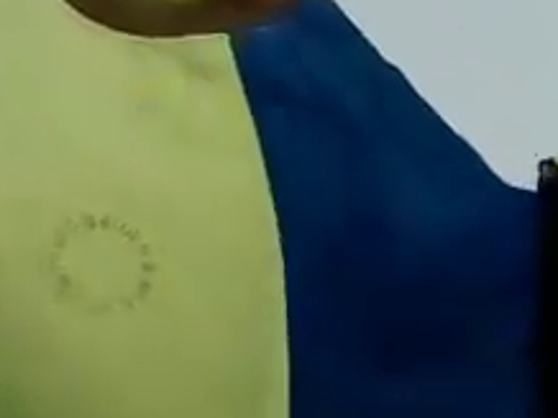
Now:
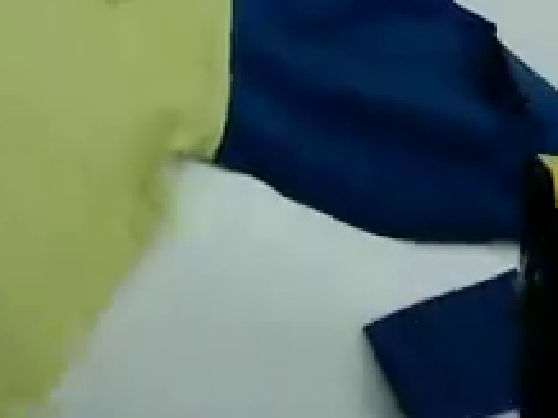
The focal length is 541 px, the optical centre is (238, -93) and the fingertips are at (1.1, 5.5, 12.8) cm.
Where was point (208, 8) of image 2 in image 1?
[250, 341]
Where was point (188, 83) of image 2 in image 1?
out of view
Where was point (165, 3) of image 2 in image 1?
[181, 323]
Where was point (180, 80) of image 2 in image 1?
out of view
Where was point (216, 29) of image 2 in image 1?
[265, 383]
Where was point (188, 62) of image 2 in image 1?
out of view
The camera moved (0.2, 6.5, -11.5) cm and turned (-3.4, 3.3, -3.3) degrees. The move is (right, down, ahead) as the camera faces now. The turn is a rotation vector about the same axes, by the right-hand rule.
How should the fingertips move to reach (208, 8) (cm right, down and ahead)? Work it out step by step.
Match in image 1: (250, 341)
Lens distortion: too large to triangulate
Depth ~ 24.0 cm
Right of the camera = (x - centre x) * depth / focal length = (208 - 238) * 24.0 / 541 = -1.3 cm
Down from the camera = (y - centre y) * depth / focal length = (8 - (-93)) * 24.0 / 541 = 4.5 cm
Offset = (right, down, depth) - fingertips = (-1.3, 4.5, 24.0) - (1.1, 5.5, 12.8) = (-2.4, -1.0, 11.2) cm
If I closed now, would that point be between the fingertips? no
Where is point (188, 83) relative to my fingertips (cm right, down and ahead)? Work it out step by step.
Match in image 1: out of view, so can't triangulate
Depth ~ 21.0 cm
Right of the camera ~ -2.1 cm
Down from the camera ~ 7.1 cm
Offset = (right, down, depth) - fingertips = (-2.1, 7.1, 21.0) - (1.1, 5.5, 12.8) = (-3.2, 1.6, 8.2) cm
If I closed now, would that point be between the fingertips? no
